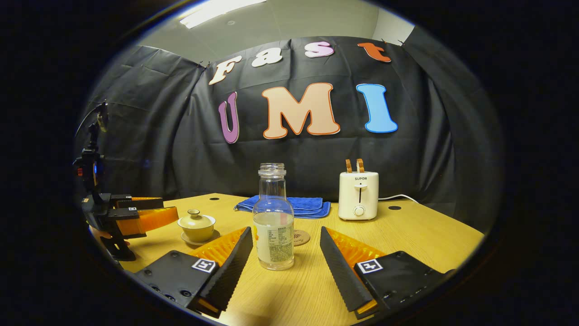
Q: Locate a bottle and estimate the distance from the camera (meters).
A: (274,222), 0.167 m
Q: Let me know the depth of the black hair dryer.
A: I can't answer that: there isn't a black hair dryer in the photo.
